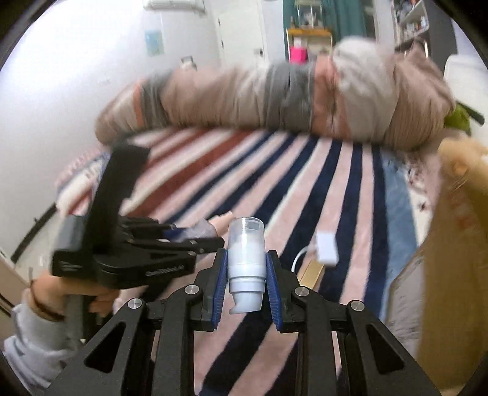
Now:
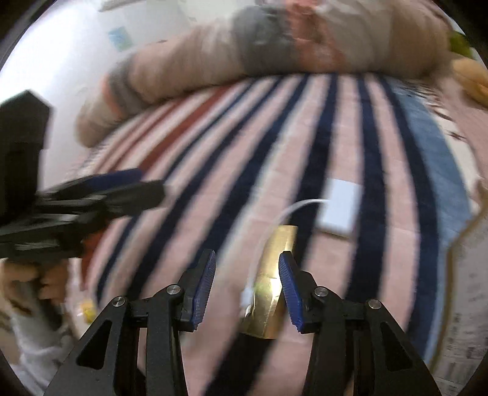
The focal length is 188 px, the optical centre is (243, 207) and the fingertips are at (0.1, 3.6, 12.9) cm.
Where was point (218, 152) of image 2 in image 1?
[238, 192]
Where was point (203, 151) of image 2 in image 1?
[225, 190]
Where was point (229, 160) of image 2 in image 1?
[247, 201]
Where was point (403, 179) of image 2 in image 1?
[368, 237]
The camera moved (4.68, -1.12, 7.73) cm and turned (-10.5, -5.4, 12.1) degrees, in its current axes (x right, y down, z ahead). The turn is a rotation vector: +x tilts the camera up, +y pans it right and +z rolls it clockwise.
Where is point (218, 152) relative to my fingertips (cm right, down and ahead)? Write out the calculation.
Same point in image 1: (238, 192)
Lens distortion: small
Corrected for the turn = (238, 192) rotated by (10.5, 5.4, -12.1) degrees = (249, 156)
Disparity in x = 249 - 218 = 31 px
Pixels from centre = 249 - 243 = 6 px
Depth = (focal length * move right - pixels from centre * move ahead) / disparity = (188 * 4.68 - 6 * 7.73) / 31 = (879.84 - 46.38) / 31 = 833.46 / 31 = 26.9 cm
Right of the camera ≈ -3.7 cm
Down from the camera ≈ -8.3 cm
From the fingertips = (right, down, depth) - fingertips = (-3.7, -8.3, 26.9) - (0.1, 3.6, 12.9) = (-3.8, -11.9, 14.0) cm
Is that point where the fingertips would close? no
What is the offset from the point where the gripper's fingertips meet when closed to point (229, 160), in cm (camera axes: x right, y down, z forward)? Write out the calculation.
Same point in image 1: (247, 201)
Lens distortion: small
Corrected for the turn = (247, 201) rotated by (10.5, 5.4, -12.1) degrees = (260, 163)
Disparity in x = 260 - 229 = 31 px
Pixels from centre = 260 - 243 = 17 px
Depth = (focal length * move right - pixels from centre * move ahead) / disparity = (188 * 4.68 - 17 * 7.73) / 31 = (879.84 - 131.41) / 31 = 748.43 / 31 = 24.1 cm
Right of the camera ≈ -1.9 cm
Down from the camera ≈ -6.2 cm
From the fingertips = (right, down, depth) - fingertips = (-1.9, -6.2, 24.1) - (0.1, 3.6, 12.9) = (-2.0, -9.8, 11.2) cm
Is that point where the fingertips would close? no
